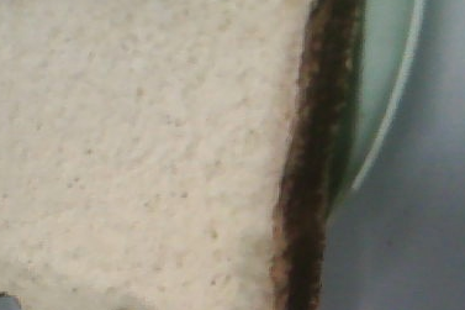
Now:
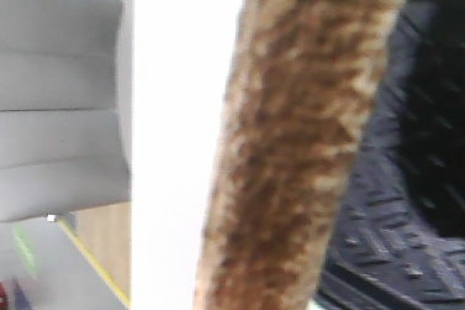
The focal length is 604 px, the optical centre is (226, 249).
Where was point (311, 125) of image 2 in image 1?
moved
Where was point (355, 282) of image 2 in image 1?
out of view
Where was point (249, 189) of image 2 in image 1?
moved
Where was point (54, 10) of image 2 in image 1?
out of view
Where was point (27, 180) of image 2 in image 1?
out of view
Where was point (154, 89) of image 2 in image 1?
out of view
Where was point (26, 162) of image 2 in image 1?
out of view
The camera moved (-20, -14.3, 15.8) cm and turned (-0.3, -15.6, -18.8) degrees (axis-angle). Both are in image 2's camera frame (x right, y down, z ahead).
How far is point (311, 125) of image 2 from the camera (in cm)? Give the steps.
Match in image 1: it moved, so can't triangulate
Depth ≈ 7.1 cm
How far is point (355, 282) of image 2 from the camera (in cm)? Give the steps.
Match in image 1: out of view, so can't triangulate
Depth ≈ 22.5 cm
